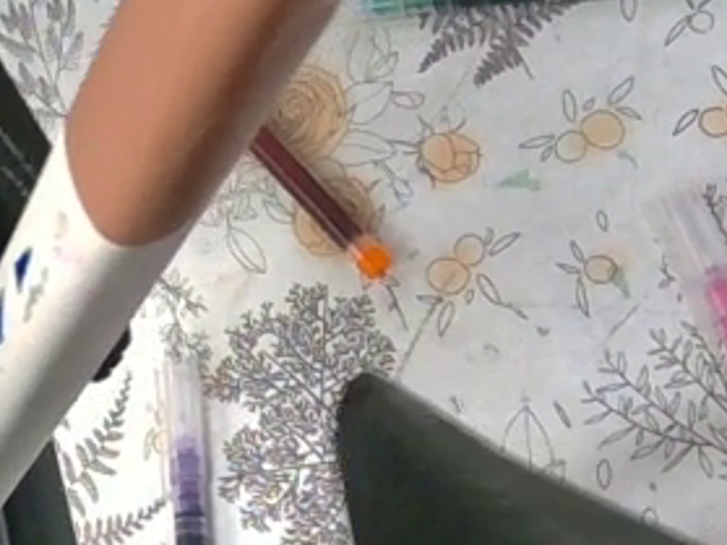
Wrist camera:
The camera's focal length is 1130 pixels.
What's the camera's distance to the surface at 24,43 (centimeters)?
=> The camera is 43.3 cm from the surface at 24,43.
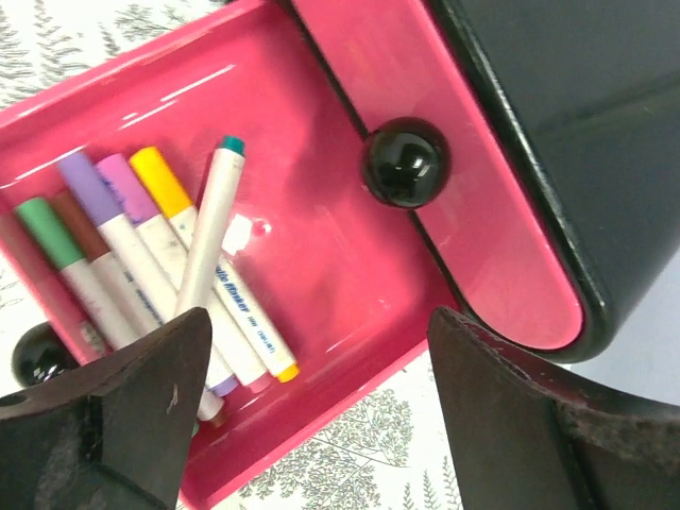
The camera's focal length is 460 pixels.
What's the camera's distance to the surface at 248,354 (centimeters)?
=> The camera is 20.9 cm from the surface at 248,354.
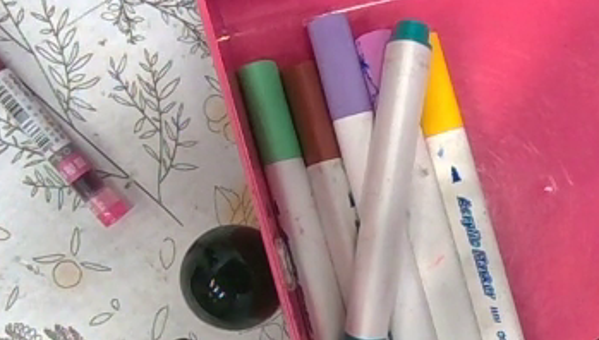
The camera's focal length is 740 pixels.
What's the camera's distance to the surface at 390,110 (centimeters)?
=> The camera is 21.7 cm from the surface at 390,110.
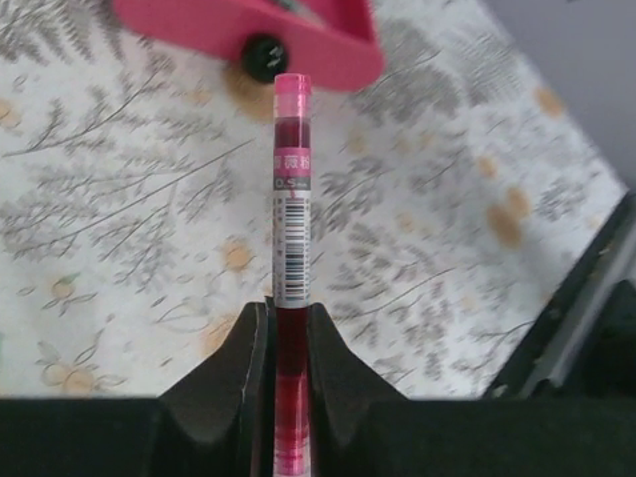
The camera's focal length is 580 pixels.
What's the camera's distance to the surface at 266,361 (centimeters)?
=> The camera is 10.2 cm from the surface at 266,361.
